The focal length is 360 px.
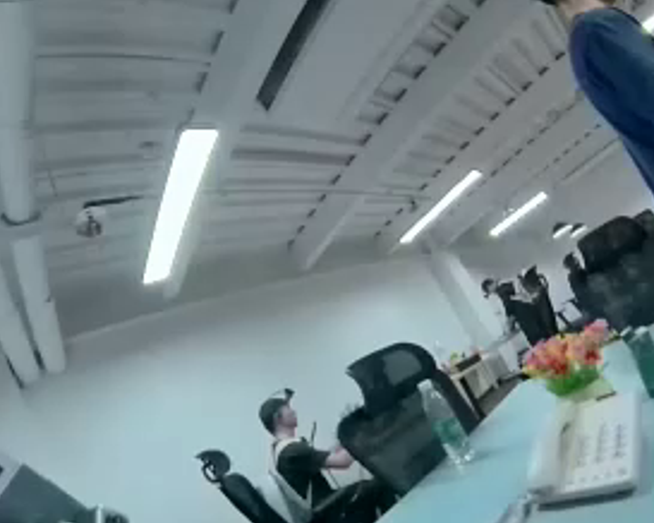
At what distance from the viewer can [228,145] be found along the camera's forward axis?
7.437 ft

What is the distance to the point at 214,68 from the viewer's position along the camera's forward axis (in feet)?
6.738

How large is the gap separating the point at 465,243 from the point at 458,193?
5.039 ft

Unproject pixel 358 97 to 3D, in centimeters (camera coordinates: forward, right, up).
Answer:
(245.1, 19.9, 107.9)

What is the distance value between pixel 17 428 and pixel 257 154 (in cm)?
283.6

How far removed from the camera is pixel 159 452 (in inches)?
94.55

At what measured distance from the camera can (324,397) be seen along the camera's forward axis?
334.4 centimetres

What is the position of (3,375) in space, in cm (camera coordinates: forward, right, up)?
(220.4, -257.4, -68.6)

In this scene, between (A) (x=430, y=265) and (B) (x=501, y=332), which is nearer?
(B) (x=501, y=332)

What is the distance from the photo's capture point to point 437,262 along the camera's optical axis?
512.0 cm

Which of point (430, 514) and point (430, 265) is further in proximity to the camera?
point (430, 265)

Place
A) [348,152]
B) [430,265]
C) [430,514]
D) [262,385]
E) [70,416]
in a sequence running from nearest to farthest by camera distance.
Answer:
[430,514] → [70,416] → [262,385] → [348,152] → [430,265]

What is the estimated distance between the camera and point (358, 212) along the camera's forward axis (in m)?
4.390

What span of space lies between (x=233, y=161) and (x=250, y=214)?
724mm

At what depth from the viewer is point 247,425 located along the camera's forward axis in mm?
2849

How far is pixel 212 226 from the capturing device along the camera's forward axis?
11.070ft

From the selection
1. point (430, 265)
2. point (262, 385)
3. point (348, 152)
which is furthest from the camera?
point (430, 265)

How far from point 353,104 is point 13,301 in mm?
2408

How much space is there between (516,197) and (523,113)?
151.7 centimetres

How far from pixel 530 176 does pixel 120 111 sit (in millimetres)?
4857

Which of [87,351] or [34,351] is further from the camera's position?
[87,351]

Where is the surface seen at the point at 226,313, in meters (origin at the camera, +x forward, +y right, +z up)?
(3.460, -0.978, -0.468)

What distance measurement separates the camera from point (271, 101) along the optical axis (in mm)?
2187
